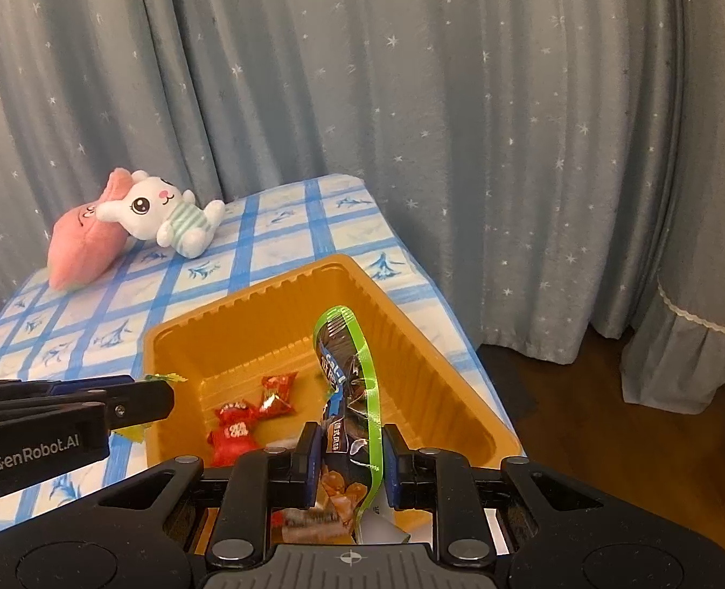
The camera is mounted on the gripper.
Operator: Estimate how far the wooden floor seen at 593,422 lies from the orange plastic tray seen at 404,320 in the physical scene. Answer in metres.
Robot: 1.085m
Operator: What distance is the wooden floor seen at 593,422 from the camera at (metres)?
Robot: 1.059m
Operator: What's the depth to the white bunny plush seen at 158,211 (metres)?
Robot: 0.539m
Operator: Compare the depth of the orange plastic tray seen at 404,320 and the spot at pixel 301,106; which is closer to the camera?
Robot: the orange plastic tray seen at 404,320
Operator: which of the spot at pixel 427,299 and the spot at pixel 114,188 does the camera see from farther away
Robot: the spot at pixel 114,188
